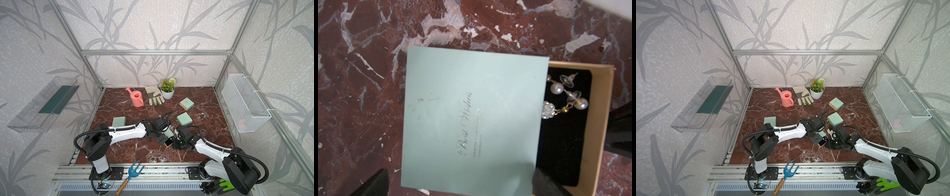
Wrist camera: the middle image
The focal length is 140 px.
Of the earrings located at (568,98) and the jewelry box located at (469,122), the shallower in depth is the jewelry box.
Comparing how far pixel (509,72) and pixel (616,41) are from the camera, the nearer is pixel (509,72).
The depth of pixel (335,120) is 12.9 cm.
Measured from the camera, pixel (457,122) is 9.7 cm away.
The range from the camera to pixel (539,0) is 12.7 cm.
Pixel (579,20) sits 13.0 cm from the camera.
